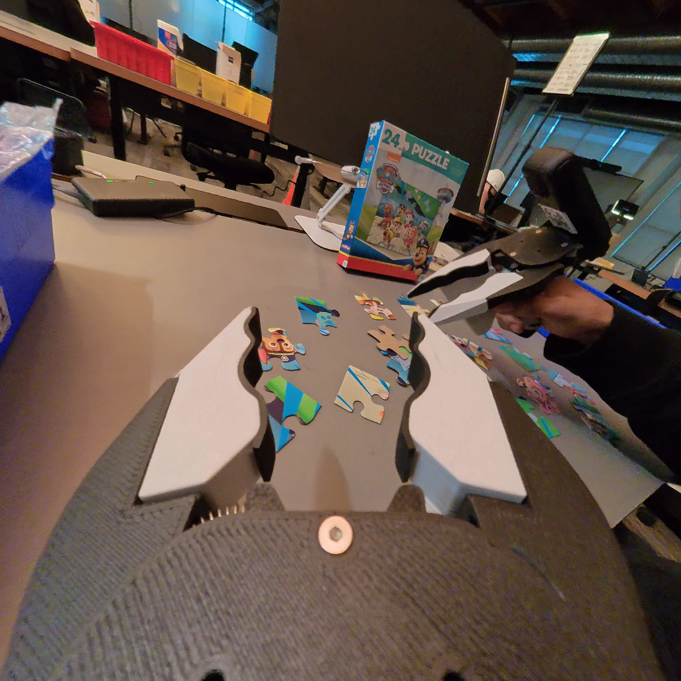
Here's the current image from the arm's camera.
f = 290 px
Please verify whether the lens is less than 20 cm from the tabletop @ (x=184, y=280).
no

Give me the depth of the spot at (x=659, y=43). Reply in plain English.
Somewhere near 335.4 cm.

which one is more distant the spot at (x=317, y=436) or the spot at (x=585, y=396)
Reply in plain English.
The spot at (x=585, y=396) is further away.

